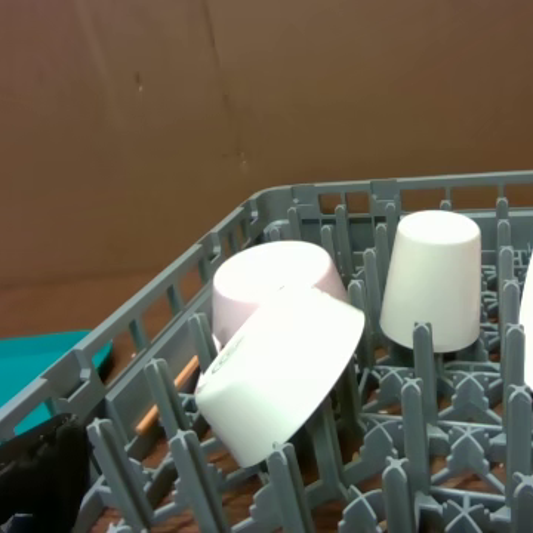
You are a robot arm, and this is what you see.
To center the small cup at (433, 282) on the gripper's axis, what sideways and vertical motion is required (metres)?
0.079 right, 0.073 down
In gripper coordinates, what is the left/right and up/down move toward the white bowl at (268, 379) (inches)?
0.9 left, 3.4 down
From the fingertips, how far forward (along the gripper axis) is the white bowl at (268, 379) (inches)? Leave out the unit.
5.0
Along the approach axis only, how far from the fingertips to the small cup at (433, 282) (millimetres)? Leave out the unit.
216
